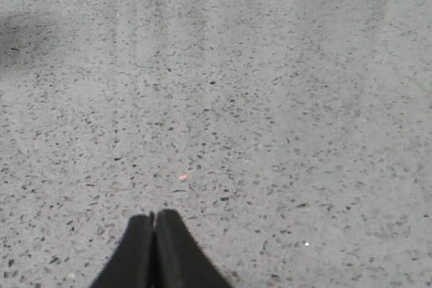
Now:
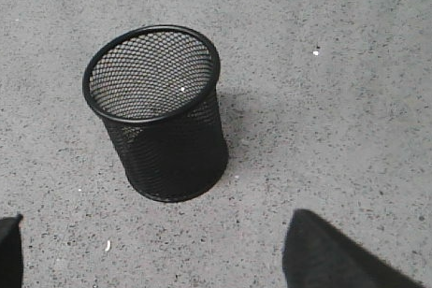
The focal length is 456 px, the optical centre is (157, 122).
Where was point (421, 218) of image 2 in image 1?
[211, 81]
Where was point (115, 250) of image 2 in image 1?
out of view
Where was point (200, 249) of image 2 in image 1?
out of view
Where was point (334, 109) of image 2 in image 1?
[121, 17]
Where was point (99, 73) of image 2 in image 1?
out of view
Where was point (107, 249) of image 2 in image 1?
out of view
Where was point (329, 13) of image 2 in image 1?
out of view
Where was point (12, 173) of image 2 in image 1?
out of view
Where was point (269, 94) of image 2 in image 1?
[51, 13]
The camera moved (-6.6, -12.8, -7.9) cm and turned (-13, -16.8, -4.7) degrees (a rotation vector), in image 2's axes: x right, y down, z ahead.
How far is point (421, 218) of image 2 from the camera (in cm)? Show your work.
In image 1: (211, 81)
Lens distortion: small
Without the rotation = (211, 81) rotated by (13, 16.8, 4.7) degrees = (371, -25)
Disparity in y = -25 - 218 = -243 px
Pixels from centre = -25 - 122 = -147 px
Depth = (focal length * move down - pixels from centre * move ahead) / disparity = (456 * (-12.8) - (-147) * (-7.9)) / (-243) = (-5836.8 - 1161.3) / (-243) = -6998.1 / (-243) = 28.8 cm
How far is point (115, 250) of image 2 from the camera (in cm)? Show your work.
In image 1: out of view, so can't triangulate
Depth ~ 31.8 cm
